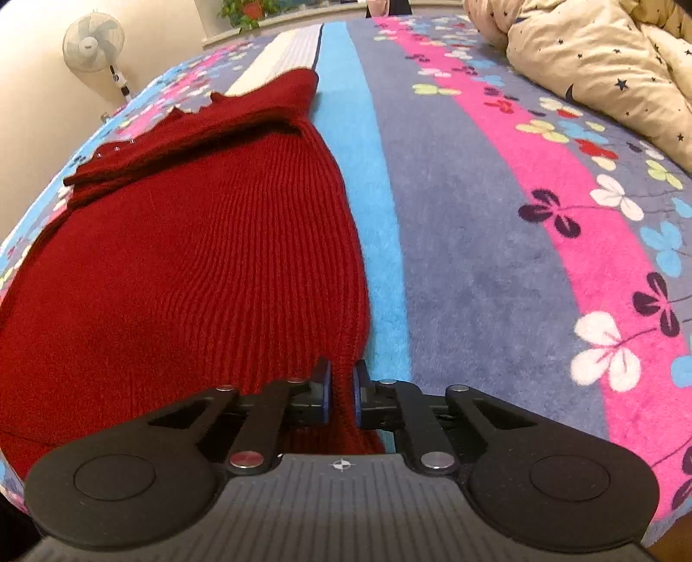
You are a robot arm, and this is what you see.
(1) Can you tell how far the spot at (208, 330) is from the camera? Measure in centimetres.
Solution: Roughly 18.0cm.
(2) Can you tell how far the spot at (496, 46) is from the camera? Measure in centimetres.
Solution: Roughly 55.7cm.
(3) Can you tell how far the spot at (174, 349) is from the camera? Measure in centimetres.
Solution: Roughly 17.5cm.
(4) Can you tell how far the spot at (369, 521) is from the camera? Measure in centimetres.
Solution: Roughly 4.2cm.
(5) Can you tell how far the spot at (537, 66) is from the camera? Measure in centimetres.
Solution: Roughly 39.5cm.
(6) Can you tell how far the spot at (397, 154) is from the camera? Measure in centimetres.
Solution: Roughly 30.4cm.
